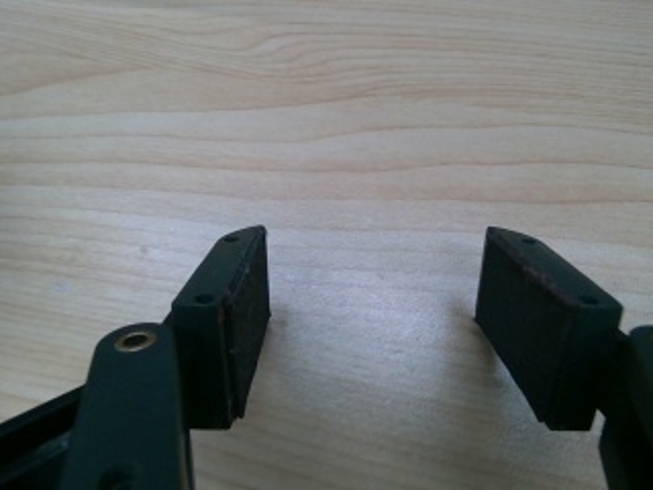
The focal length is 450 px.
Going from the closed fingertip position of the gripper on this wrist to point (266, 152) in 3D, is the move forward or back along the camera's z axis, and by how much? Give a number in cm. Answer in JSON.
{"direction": "forward", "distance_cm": 2.6}

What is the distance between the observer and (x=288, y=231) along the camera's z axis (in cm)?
12.3

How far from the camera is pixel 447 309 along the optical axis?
110mm

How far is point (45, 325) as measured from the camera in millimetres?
110

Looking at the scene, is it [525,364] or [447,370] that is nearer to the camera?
[525,364]

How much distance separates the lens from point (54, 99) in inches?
6.01

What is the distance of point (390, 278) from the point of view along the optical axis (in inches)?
4.51

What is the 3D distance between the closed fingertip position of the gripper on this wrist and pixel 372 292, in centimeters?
0.6

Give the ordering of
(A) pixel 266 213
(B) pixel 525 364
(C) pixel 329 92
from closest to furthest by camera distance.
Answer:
(B) pixel 525 364 → (A) pixel 266 213 → (C) pixel 329 92

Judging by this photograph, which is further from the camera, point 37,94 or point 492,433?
point 37,94

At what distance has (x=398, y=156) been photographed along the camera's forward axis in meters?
0.136

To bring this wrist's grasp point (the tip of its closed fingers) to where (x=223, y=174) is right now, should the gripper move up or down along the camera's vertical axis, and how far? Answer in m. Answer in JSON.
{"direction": "up", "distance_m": 0.028}

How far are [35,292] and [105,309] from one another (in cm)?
2.0

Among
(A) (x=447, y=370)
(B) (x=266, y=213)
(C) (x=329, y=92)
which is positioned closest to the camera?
(A) (x=447, y=370)

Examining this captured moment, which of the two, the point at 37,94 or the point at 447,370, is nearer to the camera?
the point at 447,370

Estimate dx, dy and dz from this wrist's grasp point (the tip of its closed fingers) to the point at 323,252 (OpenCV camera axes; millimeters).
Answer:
(-13, -5, 7)

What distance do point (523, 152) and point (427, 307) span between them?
0.062 meters

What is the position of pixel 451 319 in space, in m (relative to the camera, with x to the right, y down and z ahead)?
(0.031, 0.018, 0.108)

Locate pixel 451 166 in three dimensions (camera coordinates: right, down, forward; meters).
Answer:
(0.038, -0.024, 0.133)

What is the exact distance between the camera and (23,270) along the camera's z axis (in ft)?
0.389

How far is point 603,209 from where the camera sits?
0.124 m

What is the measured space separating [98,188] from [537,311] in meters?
0.121

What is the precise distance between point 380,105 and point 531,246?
0.081m

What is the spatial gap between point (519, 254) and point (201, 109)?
11.3cm

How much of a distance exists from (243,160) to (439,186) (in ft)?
0.195

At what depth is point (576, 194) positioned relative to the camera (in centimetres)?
12.7

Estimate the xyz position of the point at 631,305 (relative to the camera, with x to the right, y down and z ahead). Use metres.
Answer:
(0.077, 0.015, 0.109)
